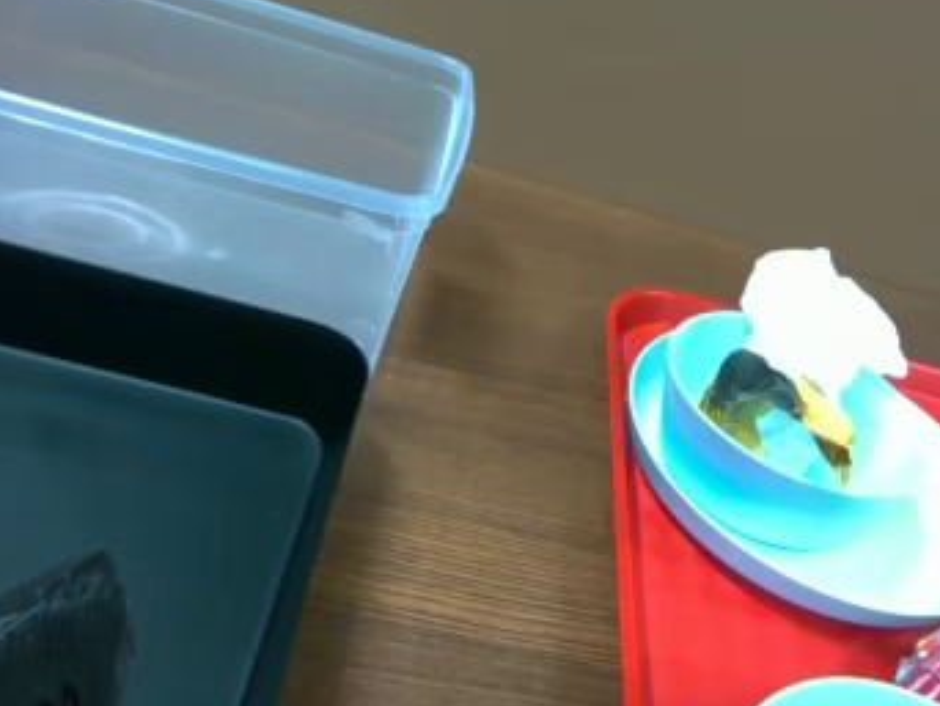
Before grasping the red tray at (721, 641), what lateral and vertical alignment move is needed (millimeters)? right: 56 millimetres, then down: 185 millimetres
Would the gripper still be short of the red tray after advancing 290 millimetres in the direction it points? nope
Along the viewing direction, how far away is the white tissue (millimeters)? 388 millimetres
If we only count the gripper's forward direction, how far is the blue bowl at (801, 515) from the fingertips (millimeters)? 199 millimetres
Operator question: is the white tissue to the gripper's left in this view? nope
Compared with the jaws, is the blue bowl at (801, 515) on the left or the right? right
